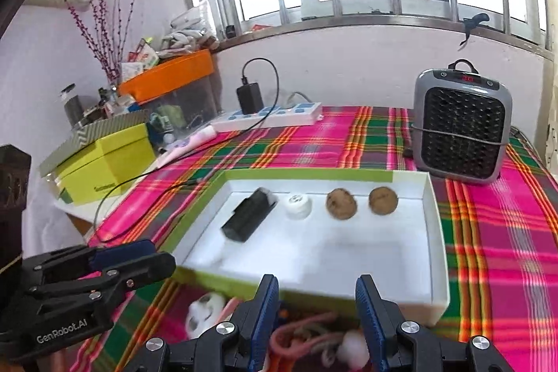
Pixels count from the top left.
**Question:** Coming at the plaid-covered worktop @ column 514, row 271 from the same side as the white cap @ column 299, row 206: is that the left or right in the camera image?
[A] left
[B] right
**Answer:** A

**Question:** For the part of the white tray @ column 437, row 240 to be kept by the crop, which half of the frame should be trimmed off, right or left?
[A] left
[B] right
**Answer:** A

